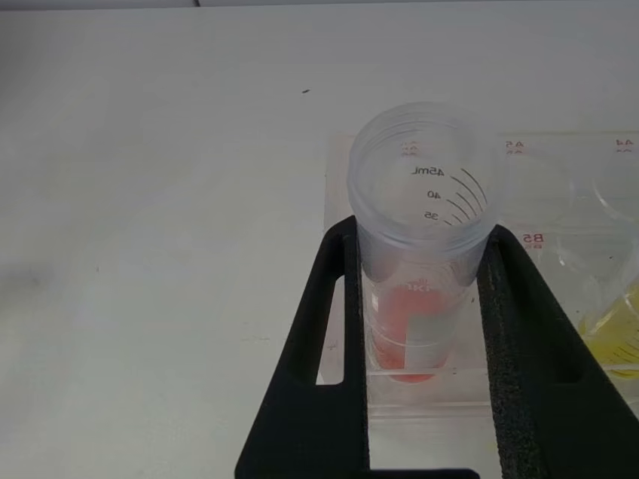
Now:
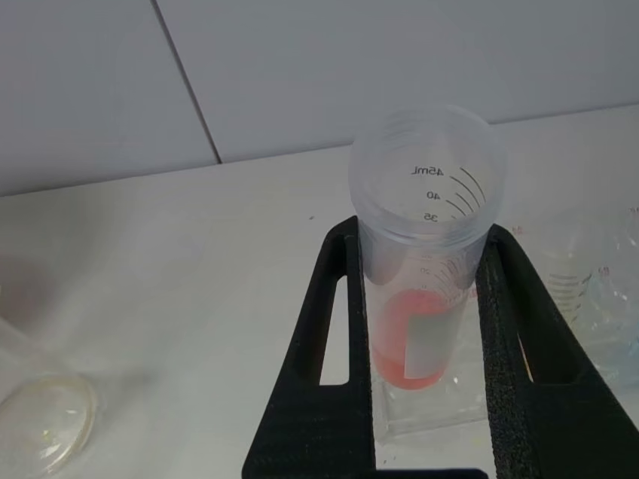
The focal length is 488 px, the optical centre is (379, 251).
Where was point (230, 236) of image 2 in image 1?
[187, 101]
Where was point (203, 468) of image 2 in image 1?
[88, 416]
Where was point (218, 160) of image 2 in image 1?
[195, 2]
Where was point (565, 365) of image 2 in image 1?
on the gripper
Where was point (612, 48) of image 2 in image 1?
out of view
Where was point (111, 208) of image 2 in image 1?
[37, 45]
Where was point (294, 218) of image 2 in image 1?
[278, 88]
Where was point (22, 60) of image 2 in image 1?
out of view
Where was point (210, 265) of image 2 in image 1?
[153, 136]
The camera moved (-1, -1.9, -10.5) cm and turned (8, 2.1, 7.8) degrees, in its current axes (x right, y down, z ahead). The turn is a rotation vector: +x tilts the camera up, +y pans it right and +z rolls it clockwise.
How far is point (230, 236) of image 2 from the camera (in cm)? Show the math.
Same point in image 1: (187, 101)
Lens distortion: small
Without the rotation = (187, 101) rotated by (-8, -2.1, -7.8) degrees = (158, 199)
Shift in x = 158 - 230 = -72 px
Pixels from centre = 158 - 379 = -221 px
Depth = (focal length · move right - pixels from centre · move ahead) / shift = (488 · (-1) - (-221) · (-10.5)) / (-72) = (-488 - 2320.5) / (-72) = -2808.5 / (-72) = 39.0 cm
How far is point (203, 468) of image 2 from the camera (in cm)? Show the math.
Same point in image 1: (88, 416)
Lens distortion: small
Without the rotation = (88, 416) rotated by (-8, -2.1, -7.8) degrees = (75, 545)
Shift in x = 75 - 203 = -128 px
Pixels from centre = 75 - 379 = -304 px
Depth = (focal length · move right - pixels from centre · move ahead) / shift = (488 · (-1) - (-304) · (-10.5)) / (-128) = (-488 - 3192) / (-128) = -3680 / (-128) = 28.8 cm
